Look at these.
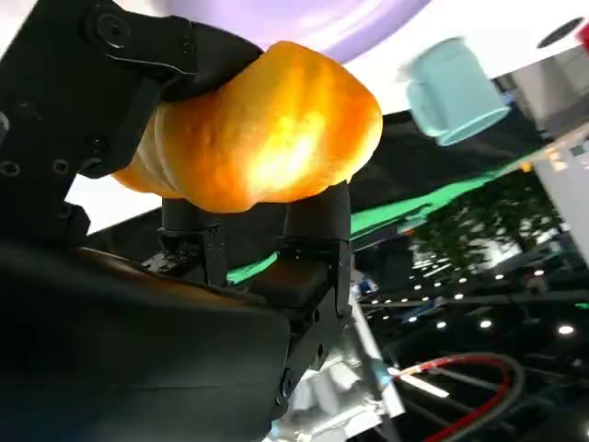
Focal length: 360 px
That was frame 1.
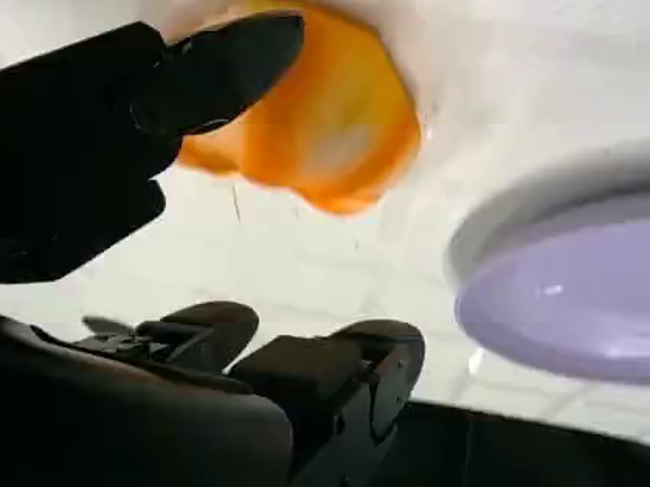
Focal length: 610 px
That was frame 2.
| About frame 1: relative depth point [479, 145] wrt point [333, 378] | -64 cm |
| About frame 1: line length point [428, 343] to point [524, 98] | 419 cm |
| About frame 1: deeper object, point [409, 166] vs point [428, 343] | point [428, 343] |
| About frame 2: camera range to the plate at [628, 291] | 32 cm |
